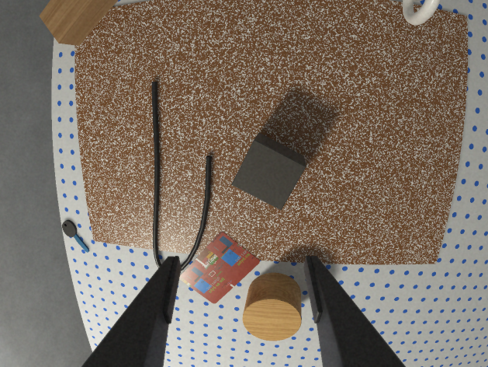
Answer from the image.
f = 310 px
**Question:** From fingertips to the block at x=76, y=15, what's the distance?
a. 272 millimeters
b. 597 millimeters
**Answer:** a. 272 millimeters

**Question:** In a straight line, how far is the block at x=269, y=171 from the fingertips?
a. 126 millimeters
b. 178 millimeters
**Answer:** a. 126 millimeters

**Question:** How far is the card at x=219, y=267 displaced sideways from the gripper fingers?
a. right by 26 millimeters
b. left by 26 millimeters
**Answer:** b. left by 26 millimeters

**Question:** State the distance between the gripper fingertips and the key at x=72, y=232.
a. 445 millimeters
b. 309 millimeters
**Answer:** b. 309 millimeters

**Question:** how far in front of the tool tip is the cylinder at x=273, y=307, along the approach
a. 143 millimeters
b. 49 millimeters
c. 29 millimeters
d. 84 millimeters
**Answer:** d. 84 millimeters

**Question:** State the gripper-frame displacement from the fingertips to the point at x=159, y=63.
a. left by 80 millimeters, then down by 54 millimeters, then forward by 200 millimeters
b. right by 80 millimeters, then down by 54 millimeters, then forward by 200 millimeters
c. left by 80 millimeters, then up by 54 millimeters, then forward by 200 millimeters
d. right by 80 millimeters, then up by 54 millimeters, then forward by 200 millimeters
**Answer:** c. left by 80 millimeters, then up by 54 millimeters, then forward by 200 millimeters

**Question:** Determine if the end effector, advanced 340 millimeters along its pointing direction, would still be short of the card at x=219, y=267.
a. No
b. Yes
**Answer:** a. No

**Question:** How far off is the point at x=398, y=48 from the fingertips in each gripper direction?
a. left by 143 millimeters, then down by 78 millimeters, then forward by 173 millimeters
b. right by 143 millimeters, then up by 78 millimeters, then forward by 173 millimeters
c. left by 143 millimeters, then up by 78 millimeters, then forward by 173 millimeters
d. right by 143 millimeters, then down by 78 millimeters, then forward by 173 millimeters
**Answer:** b. right by 143 millimeters, then up by 78 millimeters, then forward by 173 millimeters

